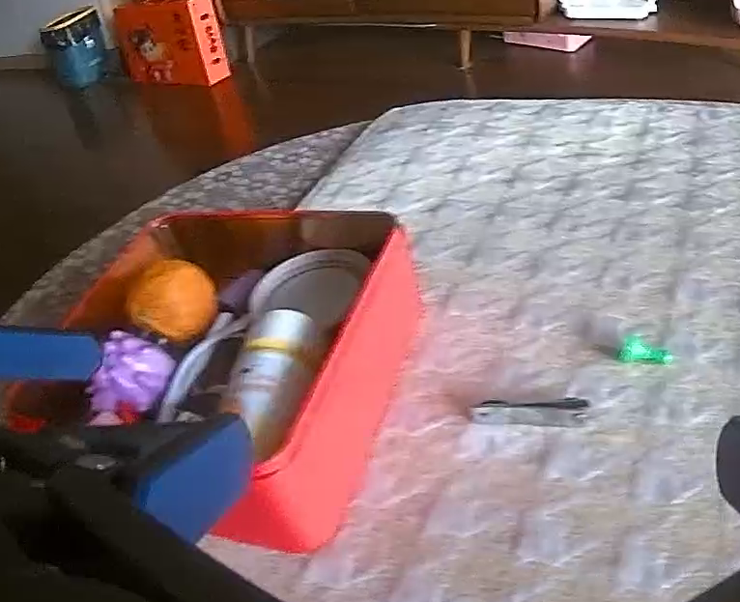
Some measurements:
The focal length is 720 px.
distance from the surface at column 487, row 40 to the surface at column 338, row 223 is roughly 1827 millimeters
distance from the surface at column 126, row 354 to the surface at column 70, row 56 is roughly 2709 millimeters
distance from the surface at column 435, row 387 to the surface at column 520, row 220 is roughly 154 millimeters
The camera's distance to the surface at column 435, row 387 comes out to 380 millimeters.
